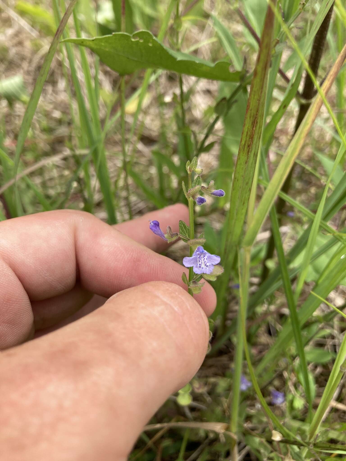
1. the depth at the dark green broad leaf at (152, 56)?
Close to 24.0 centimeters.
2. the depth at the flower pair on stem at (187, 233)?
Close to 22.4 centimeters.
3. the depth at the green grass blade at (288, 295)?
Close to 25.5 centimeters.
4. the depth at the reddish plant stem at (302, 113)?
Close to 27.9 centimeters.
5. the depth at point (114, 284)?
Close to 28.6 centimeters.
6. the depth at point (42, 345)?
Close to 18.7 centimeters.
